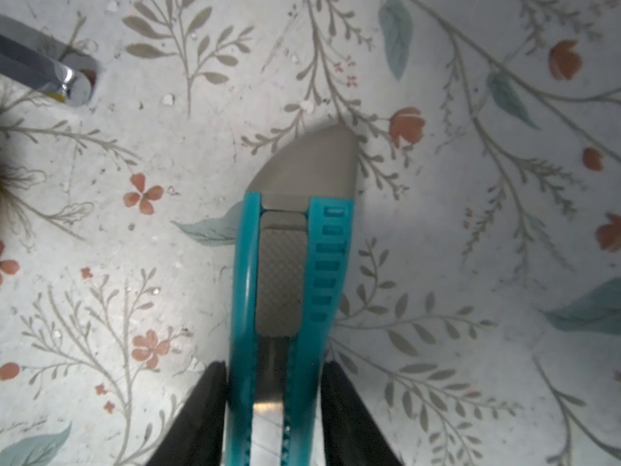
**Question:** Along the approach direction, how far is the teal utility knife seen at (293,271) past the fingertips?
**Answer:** Approx. 0.6 centimetres.

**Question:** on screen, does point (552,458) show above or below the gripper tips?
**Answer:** Below.

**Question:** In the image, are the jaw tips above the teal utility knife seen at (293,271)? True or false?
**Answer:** False.

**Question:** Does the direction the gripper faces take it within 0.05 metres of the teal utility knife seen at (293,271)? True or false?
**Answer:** True.

